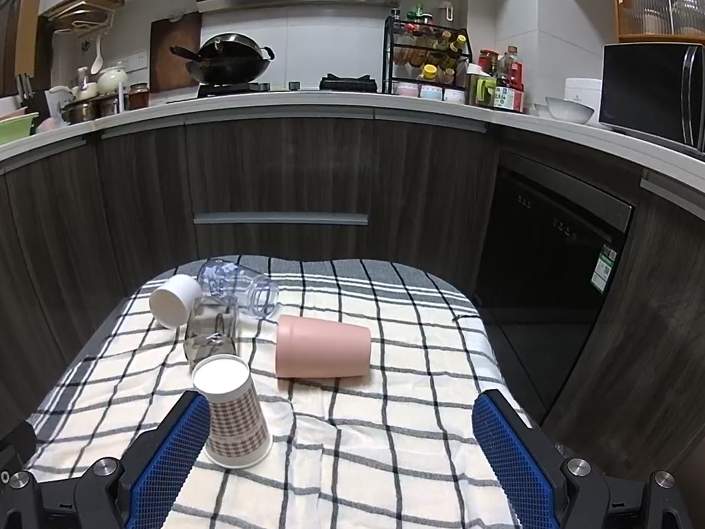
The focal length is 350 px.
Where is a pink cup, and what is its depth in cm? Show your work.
Position in the image: (312, 349)
Edge pixels: (276, 346), (371, 350)
Size in the image = √((371 - 276)² + (350 - 346)²) = 95 px
Physical size ≈ 10.5 cm
Distance from the camera = focal length · physical size / size in the image = 350 · 10.5 / 95 = 38.7 cm
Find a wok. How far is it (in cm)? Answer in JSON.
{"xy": [230, 56], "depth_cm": 94.5}
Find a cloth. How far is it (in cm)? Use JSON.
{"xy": [375, 525], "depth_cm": 24.9}
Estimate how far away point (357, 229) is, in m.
1.121
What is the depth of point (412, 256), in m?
1.167
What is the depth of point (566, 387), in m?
0.619
